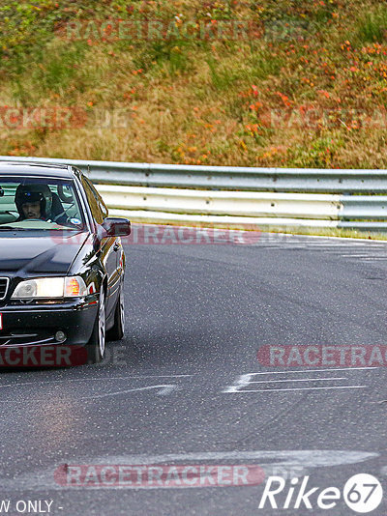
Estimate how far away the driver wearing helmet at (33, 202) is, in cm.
1968.7
